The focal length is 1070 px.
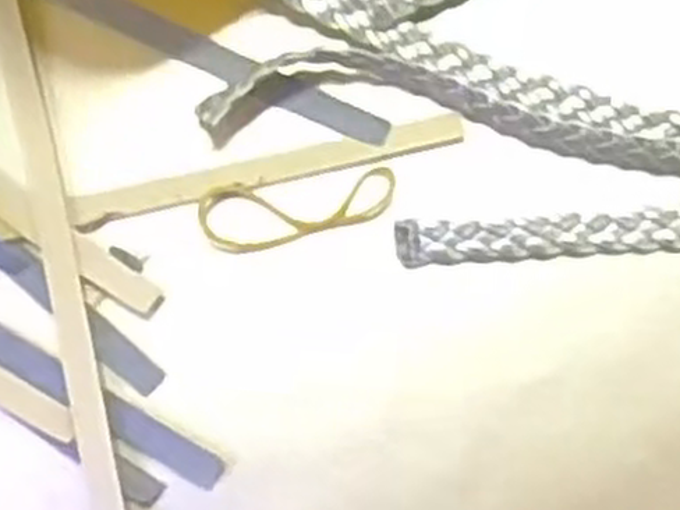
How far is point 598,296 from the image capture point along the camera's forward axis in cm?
29.8

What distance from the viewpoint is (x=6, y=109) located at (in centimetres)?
30.8

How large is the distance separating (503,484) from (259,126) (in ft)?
0.399

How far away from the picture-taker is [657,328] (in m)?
0.297

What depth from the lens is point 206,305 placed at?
11.94 inches

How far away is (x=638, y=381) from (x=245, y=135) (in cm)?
13.1

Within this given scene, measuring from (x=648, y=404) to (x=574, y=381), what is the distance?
2.2 cm

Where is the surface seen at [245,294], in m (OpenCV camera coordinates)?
(-0.026, 0.011, 0.304)

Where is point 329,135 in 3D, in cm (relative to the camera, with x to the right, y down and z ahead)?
(-0.3, -3.4, 30.8)

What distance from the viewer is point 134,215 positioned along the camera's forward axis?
1.002ft

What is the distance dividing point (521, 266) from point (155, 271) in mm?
101

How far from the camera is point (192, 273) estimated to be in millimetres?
304

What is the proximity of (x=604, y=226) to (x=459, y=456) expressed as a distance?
0.077 m

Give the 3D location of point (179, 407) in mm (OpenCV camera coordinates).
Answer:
(-43, 42, 299)

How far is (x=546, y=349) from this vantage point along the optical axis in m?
0.296

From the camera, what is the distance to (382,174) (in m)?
0.305

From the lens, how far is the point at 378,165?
306 millimetres

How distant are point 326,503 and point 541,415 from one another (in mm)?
64
